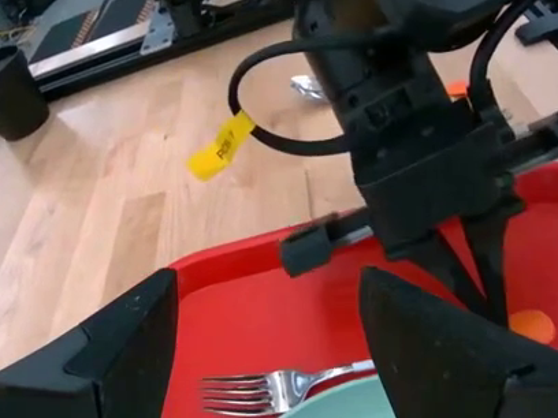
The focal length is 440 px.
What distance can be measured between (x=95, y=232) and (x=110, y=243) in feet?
0.098

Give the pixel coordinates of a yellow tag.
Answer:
(220, 149)

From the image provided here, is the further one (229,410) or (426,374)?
(229,410)

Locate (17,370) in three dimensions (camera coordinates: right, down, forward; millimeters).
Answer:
(-36, 22, 56)

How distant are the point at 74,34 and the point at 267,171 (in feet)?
11.159

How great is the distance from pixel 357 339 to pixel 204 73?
1.368ft

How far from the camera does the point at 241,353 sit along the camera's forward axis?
29.9 centimetres

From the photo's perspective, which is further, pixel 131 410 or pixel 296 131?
pixel 296 131

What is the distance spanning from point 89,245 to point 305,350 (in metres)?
0.246

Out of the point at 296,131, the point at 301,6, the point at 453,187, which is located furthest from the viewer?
the point at 296,131

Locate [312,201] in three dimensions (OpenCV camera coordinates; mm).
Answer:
(27, -6, 375)

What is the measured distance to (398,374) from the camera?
89 mm

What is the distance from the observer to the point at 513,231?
0.308 m

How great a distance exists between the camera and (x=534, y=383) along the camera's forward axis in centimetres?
5.9

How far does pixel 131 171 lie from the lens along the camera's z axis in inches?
18.85

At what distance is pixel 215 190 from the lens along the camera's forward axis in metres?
0.418

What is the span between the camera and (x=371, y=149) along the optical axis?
23.9 centimetres

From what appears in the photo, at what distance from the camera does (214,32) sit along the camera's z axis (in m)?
0.610
